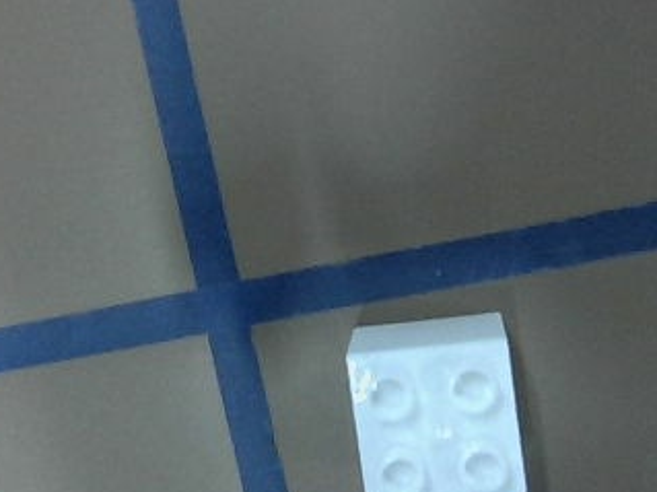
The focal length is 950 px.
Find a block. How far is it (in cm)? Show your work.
Pixel: (427, 379)
Edges: (355, 422), (515, 403)
Span in the image = sqrt((515 - 355)^2 + (422 - 403)^2) = 161 px
Real span: about 3.0 cm
Distance from the camera = focal length * real span / span in the image = 950 * 3.0 / 161 = 17.7 cm
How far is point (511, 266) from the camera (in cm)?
19.4
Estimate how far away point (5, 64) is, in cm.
20.1
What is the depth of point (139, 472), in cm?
20.9
